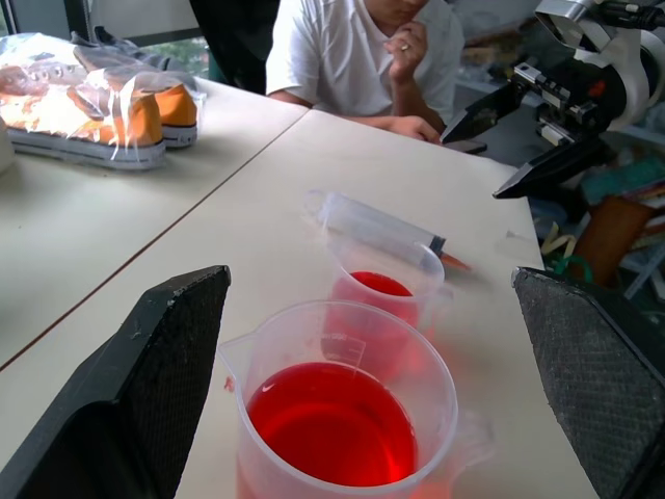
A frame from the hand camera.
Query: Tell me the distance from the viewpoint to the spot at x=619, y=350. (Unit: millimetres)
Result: 64
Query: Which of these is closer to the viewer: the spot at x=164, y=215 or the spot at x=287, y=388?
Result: spot at x=287, y=388
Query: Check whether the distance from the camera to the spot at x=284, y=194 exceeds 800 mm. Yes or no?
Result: no
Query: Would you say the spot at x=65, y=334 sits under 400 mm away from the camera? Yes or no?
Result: yes
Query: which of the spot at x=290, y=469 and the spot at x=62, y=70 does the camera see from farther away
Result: spot at x=62, y=70
